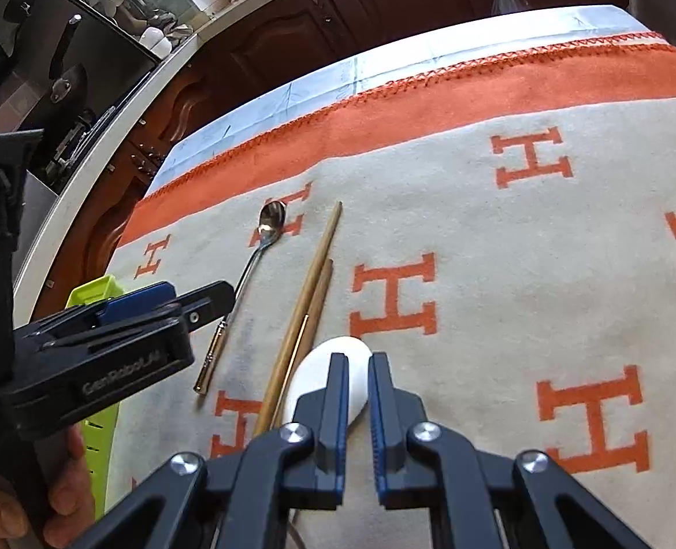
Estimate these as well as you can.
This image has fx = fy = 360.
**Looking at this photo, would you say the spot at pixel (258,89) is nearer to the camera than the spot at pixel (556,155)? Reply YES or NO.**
NO

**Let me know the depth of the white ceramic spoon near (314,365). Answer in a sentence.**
The depth is 6.5 inches.

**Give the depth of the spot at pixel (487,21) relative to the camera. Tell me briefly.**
Roughly 11.3 inches from the viewpoint.

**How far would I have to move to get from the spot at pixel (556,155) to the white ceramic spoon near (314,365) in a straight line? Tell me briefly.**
Somewhere around 7.0 inches.

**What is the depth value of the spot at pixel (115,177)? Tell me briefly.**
Roughly 21.0 inches.

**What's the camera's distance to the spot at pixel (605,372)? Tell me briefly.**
Depth: 4.2 inches.

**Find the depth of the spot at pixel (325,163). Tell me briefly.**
Estimated at 10.0 inches.

